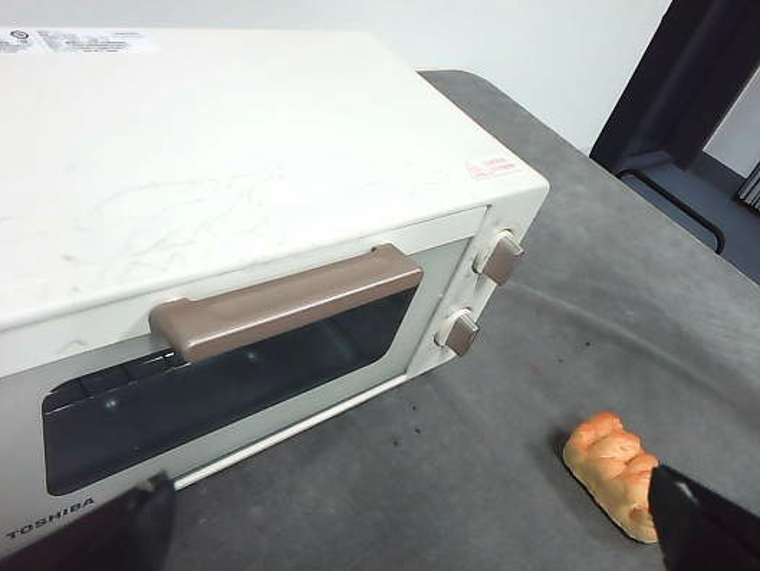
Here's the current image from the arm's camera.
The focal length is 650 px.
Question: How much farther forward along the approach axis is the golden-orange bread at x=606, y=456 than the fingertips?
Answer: Roughly 34.4cm

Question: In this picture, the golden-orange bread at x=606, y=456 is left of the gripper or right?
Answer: Right

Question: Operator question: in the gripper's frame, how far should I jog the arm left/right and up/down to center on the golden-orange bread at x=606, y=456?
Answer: Right 15.1cm, then down 20.2cm

